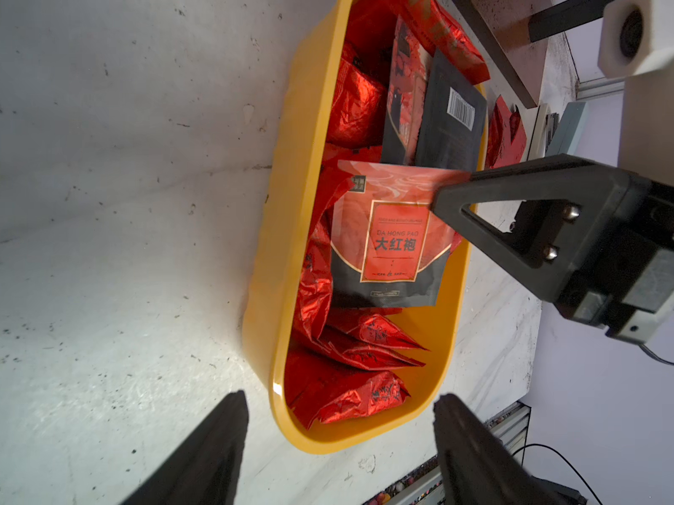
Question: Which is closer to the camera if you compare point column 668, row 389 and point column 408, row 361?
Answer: point column 408, row 361

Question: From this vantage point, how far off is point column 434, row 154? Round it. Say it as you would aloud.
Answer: eighteen centimetres

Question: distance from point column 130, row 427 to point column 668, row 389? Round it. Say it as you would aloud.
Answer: eighty-four centimetres

